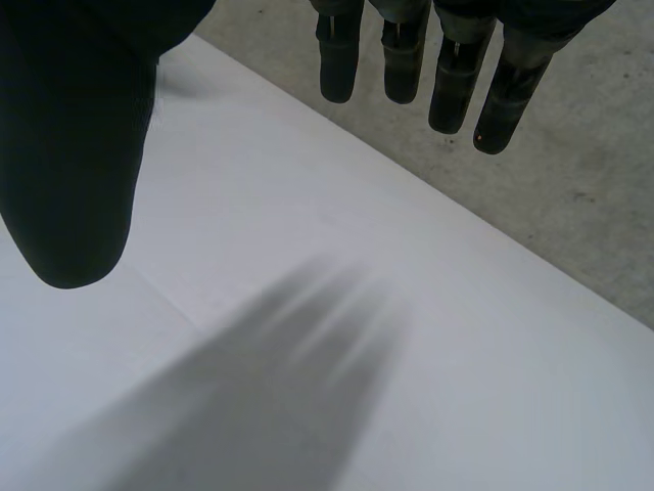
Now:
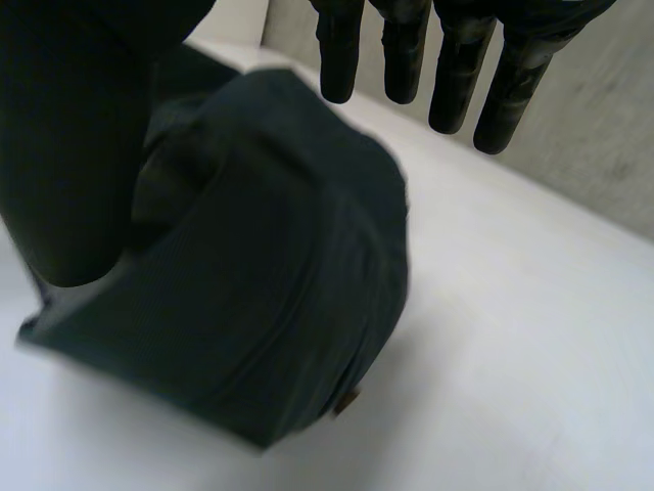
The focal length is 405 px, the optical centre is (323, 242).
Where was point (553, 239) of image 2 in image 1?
[384, 203]
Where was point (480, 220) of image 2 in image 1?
[317, 182]
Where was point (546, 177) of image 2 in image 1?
[389, 147]
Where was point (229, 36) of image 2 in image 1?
out of view
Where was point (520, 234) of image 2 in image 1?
[354, 197]
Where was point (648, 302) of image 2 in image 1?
[454, 260]
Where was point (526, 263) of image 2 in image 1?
[352, 223]
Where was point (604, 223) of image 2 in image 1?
[435, 192]
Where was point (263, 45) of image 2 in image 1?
out of view
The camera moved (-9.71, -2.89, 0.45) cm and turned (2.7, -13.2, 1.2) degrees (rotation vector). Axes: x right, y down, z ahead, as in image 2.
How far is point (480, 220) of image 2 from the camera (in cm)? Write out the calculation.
Same point in image 1: (317, 182)
Lens distortion: small
Corrected for the turn = (317, 182) rotated by (-2.7, 13.2, -1.2) degrees = (410, 199)
Parallax in x = 410 - 480 = -70 px
Pixels from centre = 410 - 323 = 87 px
Depth = (focal length · move right - pixels from centre · move ahead) / parallax = (405 · (-9.71) - 87 · 0.45) / (-70) = (-3932.55 - 39.15) / (-70) = -3971.7 / (-70) = 56.7 cm
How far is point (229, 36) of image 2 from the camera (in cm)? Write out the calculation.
Same point in image 1: out of view, so can't triangulate
Depth ≈ 88.6 cm
